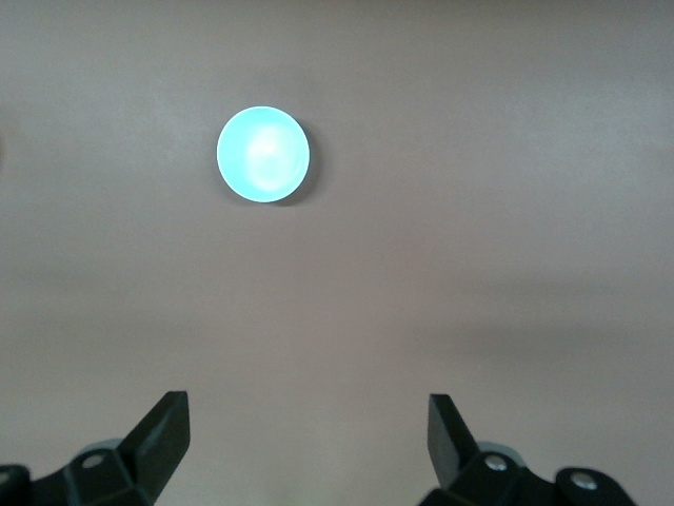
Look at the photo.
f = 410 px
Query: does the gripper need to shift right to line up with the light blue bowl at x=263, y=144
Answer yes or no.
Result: No
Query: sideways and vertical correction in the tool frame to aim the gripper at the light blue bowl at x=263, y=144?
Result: Left by 3.5 inches and up by 6.4 inches
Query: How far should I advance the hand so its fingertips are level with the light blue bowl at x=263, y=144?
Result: 16.1 inches
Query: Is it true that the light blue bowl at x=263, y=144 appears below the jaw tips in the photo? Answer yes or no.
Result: No
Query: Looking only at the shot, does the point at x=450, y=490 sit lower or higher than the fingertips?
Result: Lower
